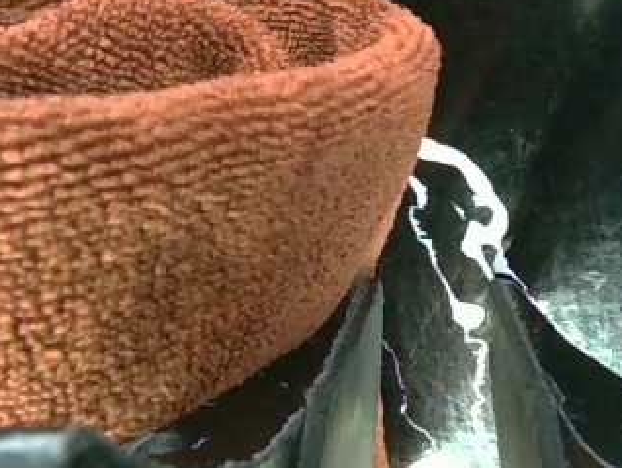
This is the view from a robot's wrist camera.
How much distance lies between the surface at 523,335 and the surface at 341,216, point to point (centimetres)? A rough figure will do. about 3cm
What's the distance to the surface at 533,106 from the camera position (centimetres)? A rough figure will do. about 12cm
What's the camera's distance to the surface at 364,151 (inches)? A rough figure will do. about 4in
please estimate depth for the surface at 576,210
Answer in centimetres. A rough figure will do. about 13cm
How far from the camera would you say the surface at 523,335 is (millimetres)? about 107mm
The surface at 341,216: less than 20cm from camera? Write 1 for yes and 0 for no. 1
